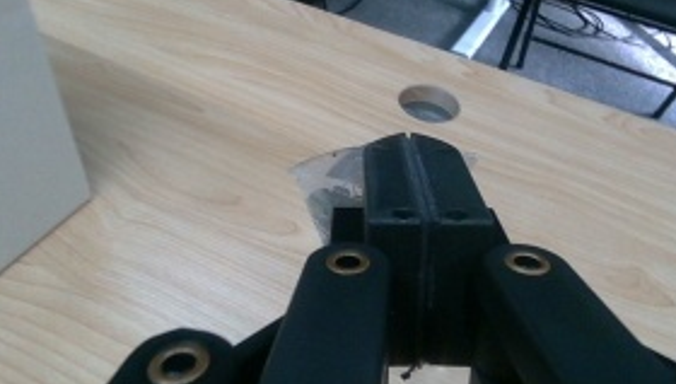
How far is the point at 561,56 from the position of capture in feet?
5.336

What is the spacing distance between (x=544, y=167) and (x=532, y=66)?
52.65 inches

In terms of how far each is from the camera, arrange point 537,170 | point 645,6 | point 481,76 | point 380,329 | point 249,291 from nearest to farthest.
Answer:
point 380,329, point 249,291, point 537,170, point 481,76, point 645,6

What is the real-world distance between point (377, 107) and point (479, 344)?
33.5 cm

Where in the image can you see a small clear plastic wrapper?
(331, 177)

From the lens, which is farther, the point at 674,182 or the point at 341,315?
the point at 674,182

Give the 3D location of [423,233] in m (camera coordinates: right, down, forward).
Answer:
(0.013, 0.006, 0.082)

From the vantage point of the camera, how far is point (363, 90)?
0.416 m

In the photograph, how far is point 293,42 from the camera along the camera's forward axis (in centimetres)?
46.0

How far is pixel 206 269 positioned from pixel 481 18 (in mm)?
1653

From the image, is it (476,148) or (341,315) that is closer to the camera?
(341,315)

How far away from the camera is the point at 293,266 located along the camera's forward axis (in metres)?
0.295

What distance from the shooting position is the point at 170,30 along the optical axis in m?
0.456

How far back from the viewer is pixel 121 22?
1.501 feet

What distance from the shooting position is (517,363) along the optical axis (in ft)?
0.207

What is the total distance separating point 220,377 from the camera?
0.058 metres

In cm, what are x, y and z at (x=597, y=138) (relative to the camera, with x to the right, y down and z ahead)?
(20.2, -4.1, 39.8)
